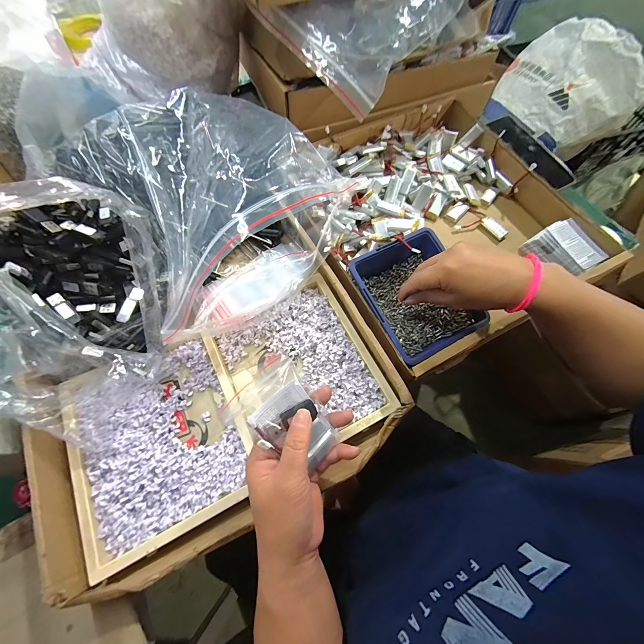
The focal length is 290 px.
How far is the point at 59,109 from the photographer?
0.40 meters

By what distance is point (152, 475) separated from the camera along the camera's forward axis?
0.29 m

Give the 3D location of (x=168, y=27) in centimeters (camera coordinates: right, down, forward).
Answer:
(-20.1, -38.5, 38.4)

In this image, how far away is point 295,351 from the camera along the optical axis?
1.182ft

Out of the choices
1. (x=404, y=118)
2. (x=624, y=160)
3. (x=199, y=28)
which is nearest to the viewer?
(x=199, y=28)

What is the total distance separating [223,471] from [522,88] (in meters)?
1.33

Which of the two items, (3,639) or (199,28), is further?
(199,28)

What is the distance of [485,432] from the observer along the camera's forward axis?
1.04 metres

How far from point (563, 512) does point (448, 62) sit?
1.926 ft

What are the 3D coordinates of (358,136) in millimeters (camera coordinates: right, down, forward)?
(57, -291, 460)

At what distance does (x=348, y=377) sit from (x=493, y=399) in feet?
2.99

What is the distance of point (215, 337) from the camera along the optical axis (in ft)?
1.18

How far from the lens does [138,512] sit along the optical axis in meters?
0.28

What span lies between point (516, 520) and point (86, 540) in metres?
0.36

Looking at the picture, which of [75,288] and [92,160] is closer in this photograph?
[75,288]

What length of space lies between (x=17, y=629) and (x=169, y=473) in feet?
0.59

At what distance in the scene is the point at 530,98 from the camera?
3.036ft

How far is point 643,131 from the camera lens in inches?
45.36

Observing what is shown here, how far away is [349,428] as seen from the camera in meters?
0.31

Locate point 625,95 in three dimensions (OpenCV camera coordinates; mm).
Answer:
(890, -664, 860)

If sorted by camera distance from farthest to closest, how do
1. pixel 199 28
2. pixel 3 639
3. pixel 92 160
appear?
1. pixel 199 28
2. pixel 92 160
3. pixel 3 639

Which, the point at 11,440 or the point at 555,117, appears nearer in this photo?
the point at 11,440

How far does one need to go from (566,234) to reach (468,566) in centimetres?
42.1
